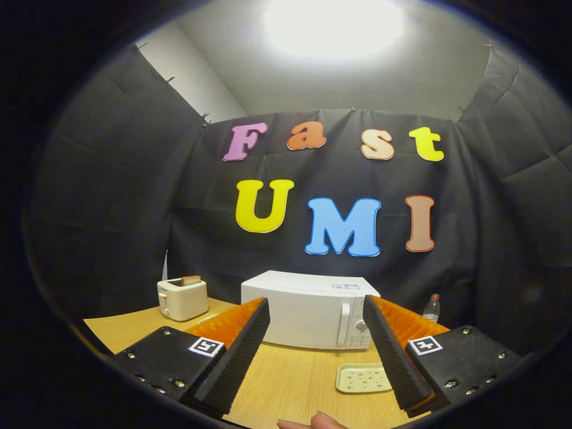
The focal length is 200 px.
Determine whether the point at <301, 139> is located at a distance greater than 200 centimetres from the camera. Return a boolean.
False
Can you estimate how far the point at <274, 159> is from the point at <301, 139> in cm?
21.3 centimetres.
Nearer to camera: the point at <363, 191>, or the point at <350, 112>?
The point at <363, 191>.
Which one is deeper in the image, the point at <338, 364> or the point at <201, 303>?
The point at <201, 303>.
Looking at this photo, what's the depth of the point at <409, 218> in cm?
76.1 centimetres.
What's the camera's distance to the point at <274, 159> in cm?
104.5 centimetres.
